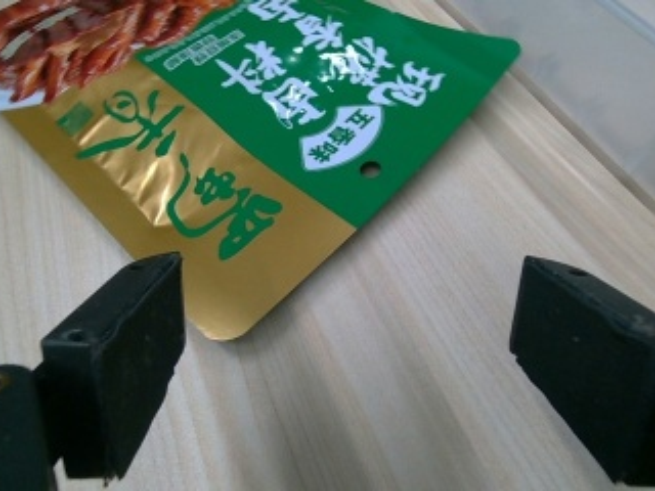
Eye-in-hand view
which nearer the surface at x=351, y=381 vs the surface at x=371, y=187 - The surface at x=351, y=381
the surface at x=181, y=203 z distance from camera - 16.2 centimeters
the surface at x=183, y=142 depth estimate - 17.6 centimeters
